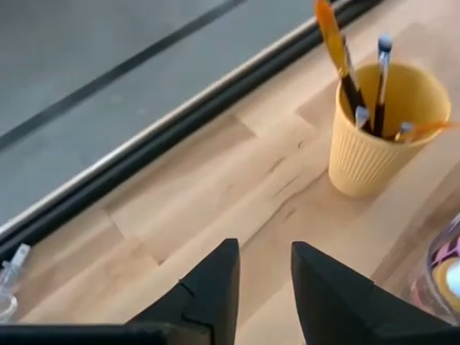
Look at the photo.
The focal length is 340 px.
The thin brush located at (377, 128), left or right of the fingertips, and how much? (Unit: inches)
4.2 inches right
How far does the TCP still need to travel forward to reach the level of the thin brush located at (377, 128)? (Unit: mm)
184 millimetres
